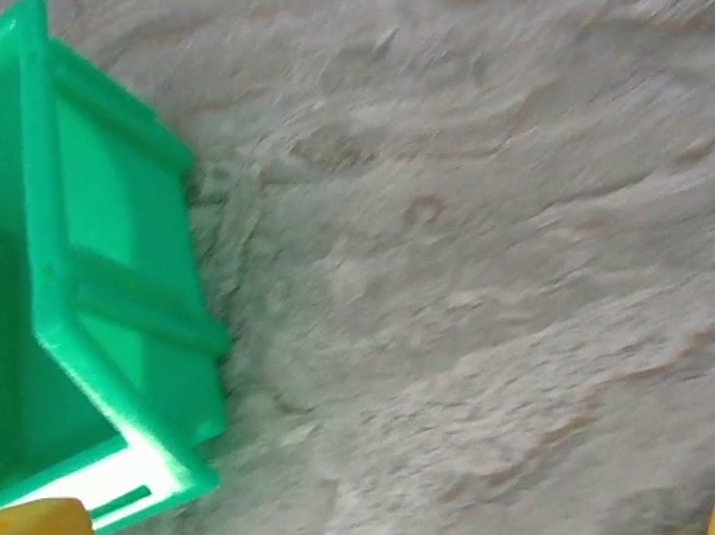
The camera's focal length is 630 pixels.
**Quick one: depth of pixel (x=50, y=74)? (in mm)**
214 millimetres

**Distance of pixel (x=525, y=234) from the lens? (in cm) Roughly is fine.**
19 centimetres

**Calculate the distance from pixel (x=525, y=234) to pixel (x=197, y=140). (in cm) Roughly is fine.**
16 centimetres

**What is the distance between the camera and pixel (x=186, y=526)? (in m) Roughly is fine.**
0.22 metres

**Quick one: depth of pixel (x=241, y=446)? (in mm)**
219 millimetres

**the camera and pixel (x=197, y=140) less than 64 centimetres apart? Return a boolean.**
true

